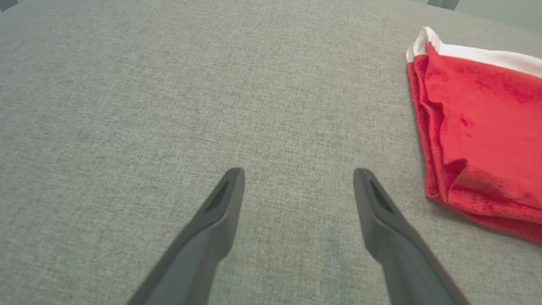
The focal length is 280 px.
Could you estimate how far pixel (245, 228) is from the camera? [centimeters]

12.3 cm

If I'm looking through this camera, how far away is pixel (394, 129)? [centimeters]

16.1 cm

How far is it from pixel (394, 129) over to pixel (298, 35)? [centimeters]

11.3 cm

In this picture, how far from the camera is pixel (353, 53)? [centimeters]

21.1 cm

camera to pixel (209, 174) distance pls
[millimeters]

138 mm

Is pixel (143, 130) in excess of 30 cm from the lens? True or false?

false

